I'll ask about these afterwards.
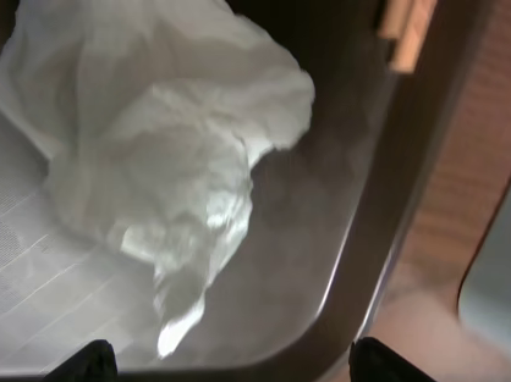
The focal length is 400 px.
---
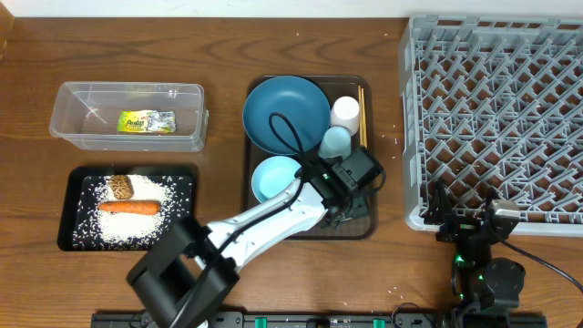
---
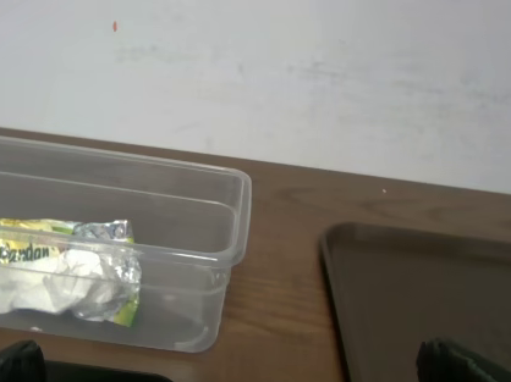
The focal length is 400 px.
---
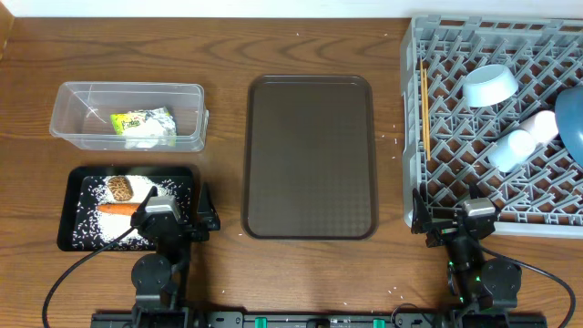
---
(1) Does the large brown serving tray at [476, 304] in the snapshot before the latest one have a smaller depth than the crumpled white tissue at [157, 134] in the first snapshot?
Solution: no
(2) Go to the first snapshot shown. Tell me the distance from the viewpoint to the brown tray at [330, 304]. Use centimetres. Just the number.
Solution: 16.5
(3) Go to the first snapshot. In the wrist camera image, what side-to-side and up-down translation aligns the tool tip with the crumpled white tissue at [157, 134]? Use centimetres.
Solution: left 1.7 / up 4.9
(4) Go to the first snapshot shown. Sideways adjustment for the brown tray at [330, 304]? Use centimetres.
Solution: right 4.1
